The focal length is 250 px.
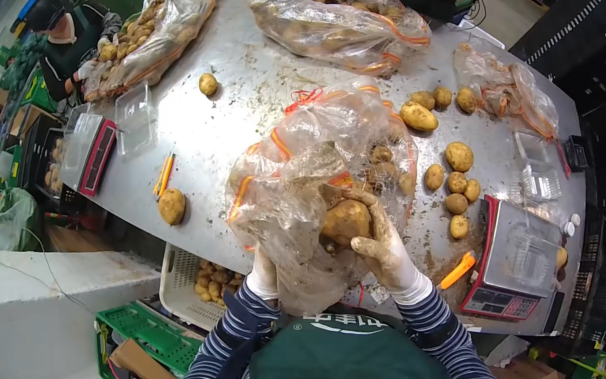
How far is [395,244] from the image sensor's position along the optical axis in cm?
28.2

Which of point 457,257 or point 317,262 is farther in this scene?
point 457,257

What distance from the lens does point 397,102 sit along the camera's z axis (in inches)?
26.60

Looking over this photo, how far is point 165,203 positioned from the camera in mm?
608

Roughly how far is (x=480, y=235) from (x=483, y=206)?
8.7 cm

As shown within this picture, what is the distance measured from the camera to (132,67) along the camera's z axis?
665mm

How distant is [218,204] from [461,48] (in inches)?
38.08

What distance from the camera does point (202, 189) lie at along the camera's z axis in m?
0.68

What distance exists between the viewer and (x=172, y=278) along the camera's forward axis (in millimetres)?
970

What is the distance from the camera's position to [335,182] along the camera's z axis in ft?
0.90

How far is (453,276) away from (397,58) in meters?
0.68

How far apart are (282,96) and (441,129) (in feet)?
1.60

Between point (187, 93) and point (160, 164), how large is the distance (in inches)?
10.37

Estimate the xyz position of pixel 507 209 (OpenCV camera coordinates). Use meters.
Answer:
(0.524, 0.041, 0.479)

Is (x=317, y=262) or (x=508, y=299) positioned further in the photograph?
(x=508, y=299)

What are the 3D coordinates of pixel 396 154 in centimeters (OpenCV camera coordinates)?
(24.8, -9.7, 62.7)

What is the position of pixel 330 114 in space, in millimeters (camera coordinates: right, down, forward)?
(57, -161, 517)

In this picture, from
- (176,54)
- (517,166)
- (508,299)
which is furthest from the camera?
(176,54)

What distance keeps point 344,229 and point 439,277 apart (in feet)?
1.52

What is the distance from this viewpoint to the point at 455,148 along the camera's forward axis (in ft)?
1.89

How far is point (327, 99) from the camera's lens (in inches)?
21.37

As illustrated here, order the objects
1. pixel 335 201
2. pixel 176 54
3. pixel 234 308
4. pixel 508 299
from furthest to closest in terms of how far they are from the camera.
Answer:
pixel 176 54 → pixel 508 299 → pixel 234 308 → pixel 335 201

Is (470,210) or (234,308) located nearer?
(234,308)
